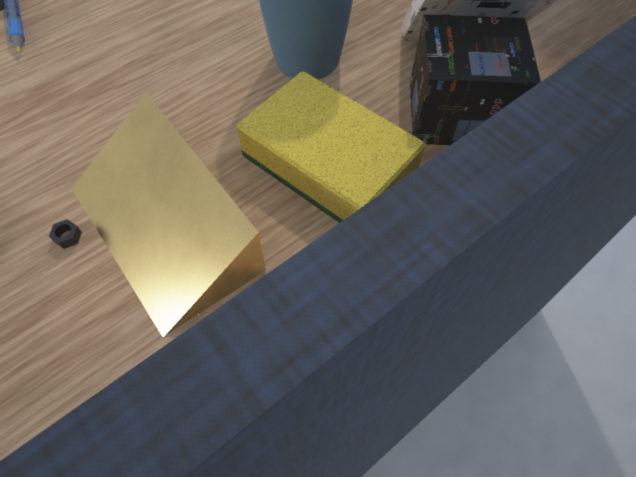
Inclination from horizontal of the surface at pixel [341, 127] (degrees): 0 degrees
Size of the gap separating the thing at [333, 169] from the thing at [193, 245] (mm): 39 mm
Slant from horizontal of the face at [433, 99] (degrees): 90 degrees
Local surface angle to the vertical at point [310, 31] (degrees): 6 degrees
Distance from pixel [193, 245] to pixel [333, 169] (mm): 101 mm
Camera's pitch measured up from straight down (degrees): 30 degrees
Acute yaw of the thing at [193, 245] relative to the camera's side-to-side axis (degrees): 53 degrees
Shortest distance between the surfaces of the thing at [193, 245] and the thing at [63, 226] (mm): 9 mm
